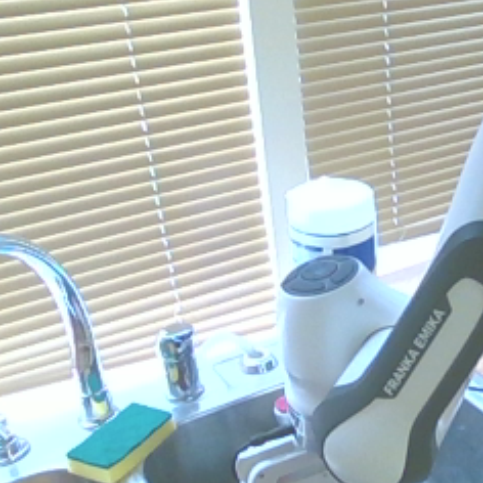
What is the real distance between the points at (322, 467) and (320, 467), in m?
0.002
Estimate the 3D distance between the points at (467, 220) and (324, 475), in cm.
36.7
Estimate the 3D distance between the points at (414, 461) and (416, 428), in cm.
3.1
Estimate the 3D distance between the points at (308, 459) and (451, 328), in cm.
29.1
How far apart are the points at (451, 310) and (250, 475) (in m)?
0.32
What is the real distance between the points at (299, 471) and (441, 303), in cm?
31.6
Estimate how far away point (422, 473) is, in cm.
59.7
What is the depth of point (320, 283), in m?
0.67
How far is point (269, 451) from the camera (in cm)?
75.4
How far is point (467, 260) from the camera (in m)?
0.51
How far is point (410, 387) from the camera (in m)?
0.56
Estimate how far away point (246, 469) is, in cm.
75.1
